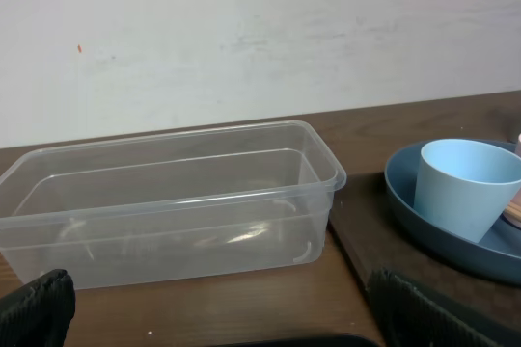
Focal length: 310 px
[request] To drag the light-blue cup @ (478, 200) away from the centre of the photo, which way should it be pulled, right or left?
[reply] Right.
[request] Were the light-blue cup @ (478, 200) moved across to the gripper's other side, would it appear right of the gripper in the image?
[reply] No.
